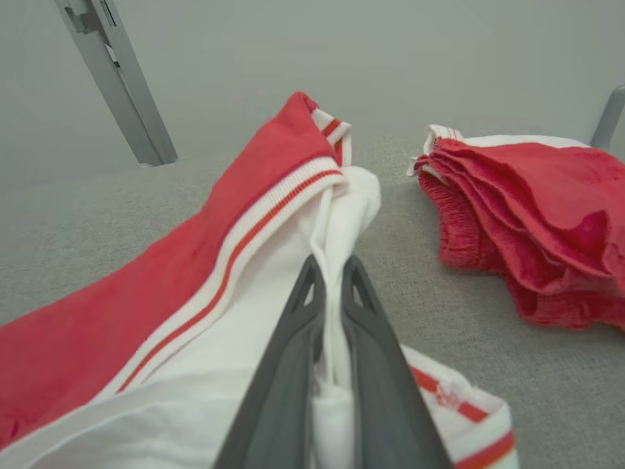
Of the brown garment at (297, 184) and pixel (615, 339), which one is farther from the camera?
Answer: This image doesn't seem to have a brown garment in it.
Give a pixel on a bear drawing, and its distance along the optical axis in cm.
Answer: I can't answer that: there isn't a bear drawing in the photo.
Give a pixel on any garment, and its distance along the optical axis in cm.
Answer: (90, 312), 19 centimetres
